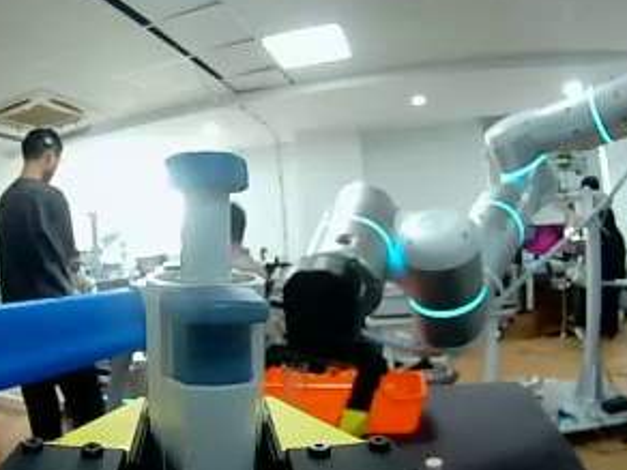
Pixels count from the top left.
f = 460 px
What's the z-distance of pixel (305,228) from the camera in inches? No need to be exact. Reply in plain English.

222 inches from the camera.

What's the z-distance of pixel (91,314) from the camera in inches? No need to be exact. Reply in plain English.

16 inches from the camera.

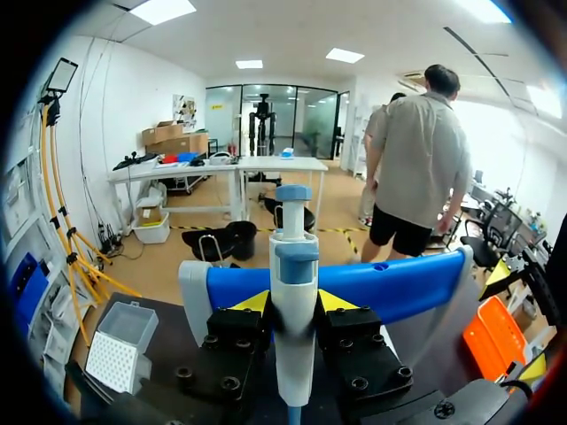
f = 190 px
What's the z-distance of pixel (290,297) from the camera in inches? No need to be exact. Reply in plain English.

3 inches from the camera.

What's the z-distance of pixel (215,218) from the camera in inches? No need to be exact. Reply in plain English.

85 inches from the camera.

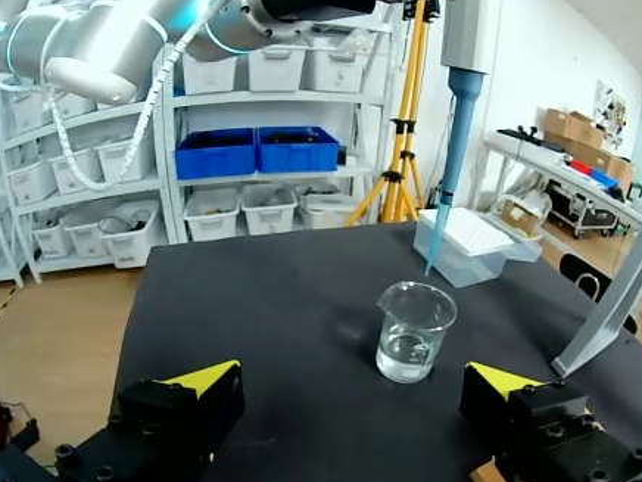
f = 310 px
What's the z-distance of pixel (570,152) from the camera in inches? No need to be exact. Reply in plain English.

88 inches from the camera.

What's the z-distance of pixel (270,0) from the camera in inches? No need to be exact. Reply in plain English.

8 inches from the camera.

